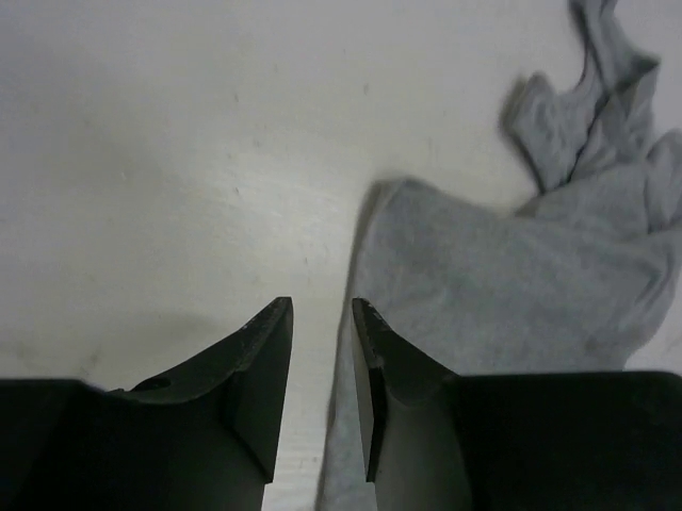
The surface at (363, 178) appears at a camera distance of 24.5 centimetres.
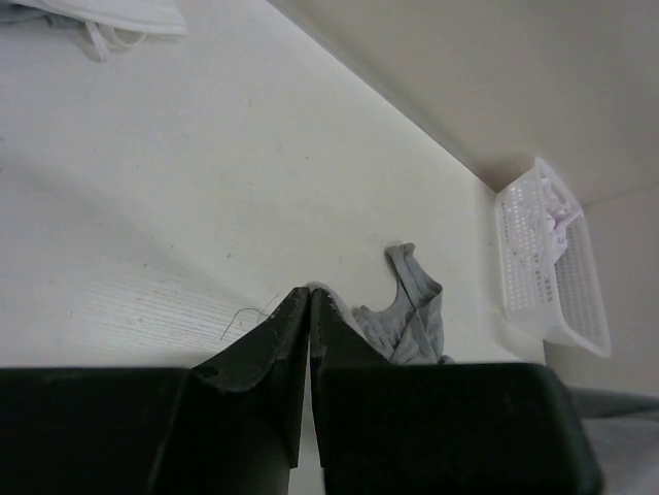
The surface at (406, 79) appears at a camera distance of 64.3 centimetres.
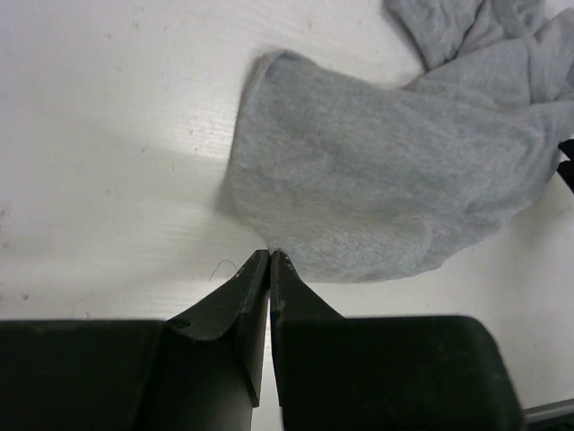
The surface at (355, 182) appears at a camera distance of 25.7 centimetres.
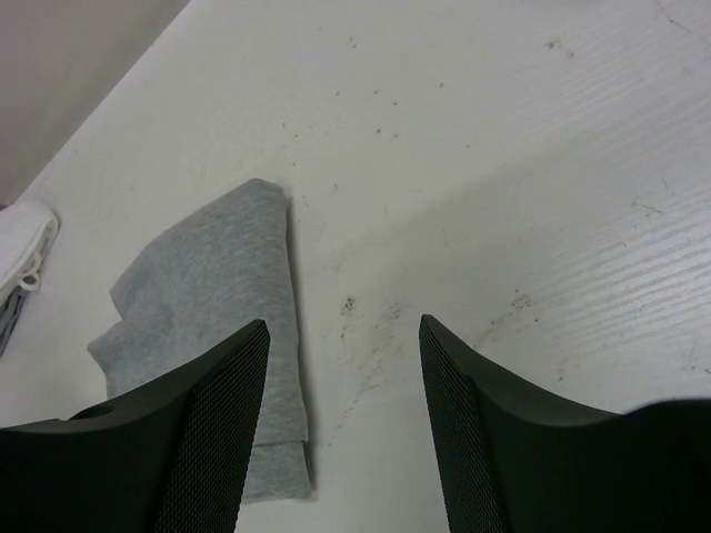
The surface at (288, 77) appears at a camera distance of 34.2 centimetres.
